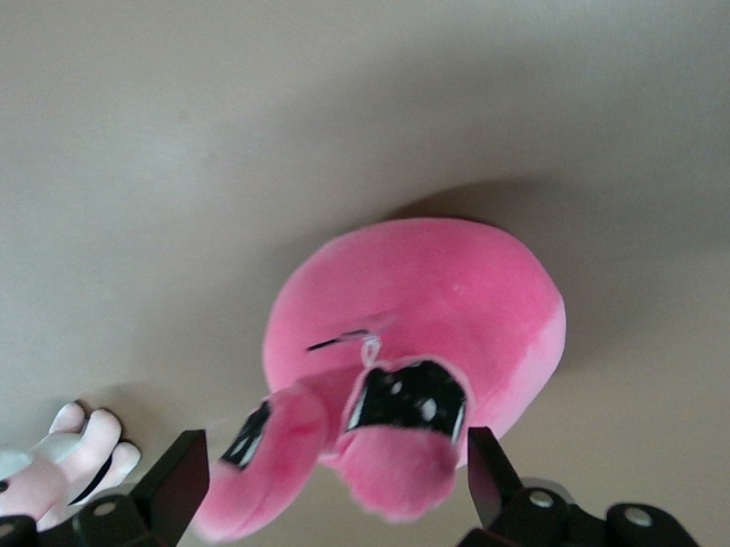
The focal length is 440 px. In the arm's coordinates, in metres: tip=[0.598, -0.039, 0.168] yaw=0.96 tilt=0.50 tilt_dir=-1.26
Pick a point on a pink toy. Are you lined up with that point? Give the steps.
Pink toy: at (416, 333)
Where the gripper would land: (345, 420)
Error right in the image ≈ 0.017 m
Error up in the image ≈ 0.009 m
Image right, in the arm's axes = (cos(yaw), sin(yaw)) = (cos(0.96), sin(0.96)) = (0.574, 0.819)
Image up, in the arm's axes = (-sin(yaw), cos(yaw)) = (-0.819, 0.574)
Move = error right * image right + error up * image up = 0.017 * (0.574, 0.819) + 0.009 * (-0.819, 0.574) = (0.002, 0.019) m
New position = tip + move = (0.598, -0.039) + (0.002, 0.019) = (0.600, -0.020) m
Length of the move = sqrt(0.002^2 + 0.019^2) = 0.019 m
Lined up (within 0.02 m)? 0.019 < 0.02, so yes
